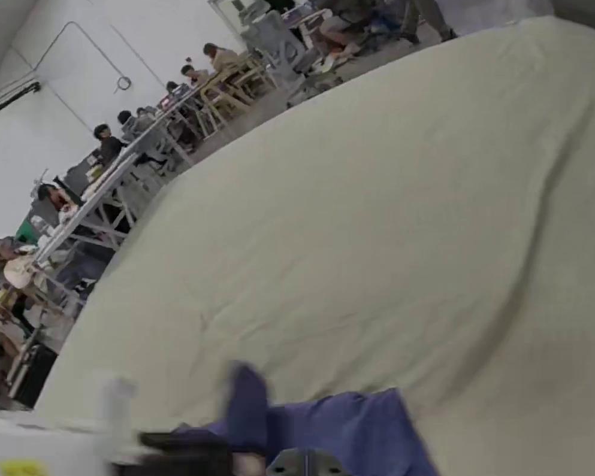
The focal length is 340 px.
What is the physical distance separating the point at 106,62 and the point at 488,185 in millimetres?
8725

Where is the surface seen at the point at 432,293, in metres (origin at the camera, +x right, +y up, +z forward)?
(0.159, -0.062, 0.377)

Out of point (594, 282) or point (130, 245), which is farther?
point (130, 245)

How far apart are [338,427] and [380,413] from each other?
47 millimetres

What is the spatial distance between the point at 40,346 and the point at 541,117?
97.45 inches

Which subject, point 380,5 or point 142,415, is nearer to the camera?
point 142,415

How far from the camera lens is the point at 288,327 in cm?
46.6

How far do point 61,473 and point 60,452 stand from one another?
0.012m

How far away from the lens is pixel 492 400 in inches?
9.94

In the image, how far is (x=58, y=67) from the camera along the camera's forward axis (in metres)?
6.566

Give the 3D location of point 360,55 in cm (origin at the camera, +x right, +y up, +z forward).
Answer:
(76.6, 233.9, 395.1)

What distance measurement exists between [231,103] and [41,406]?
4.769m

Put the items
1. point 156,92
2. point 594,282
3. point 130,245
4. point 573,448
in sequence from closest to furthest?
point 573,448 < point 594,282 < point 130,245 < point 156,92

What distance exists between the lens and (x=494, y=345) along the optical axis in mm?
288

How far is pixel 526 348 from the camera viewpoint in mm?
267

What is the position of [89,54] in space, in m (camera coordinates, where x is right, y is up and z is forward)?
(-4.752, 4.528, 6.397)

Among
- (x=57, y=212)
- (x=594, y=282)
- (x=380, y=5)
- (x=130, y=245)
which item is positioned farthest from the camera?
(x=380, y=5)

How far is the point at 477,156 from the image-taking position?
1.685 ft

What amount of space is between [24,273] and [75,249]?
0.485 meters

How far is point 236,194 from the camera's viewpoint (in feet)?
3.181

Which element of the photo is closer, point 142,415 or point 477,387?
point 477,387

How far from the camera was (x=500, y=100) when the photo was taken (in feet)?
1.986

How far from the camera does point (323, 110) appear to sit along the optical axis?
1.126 m
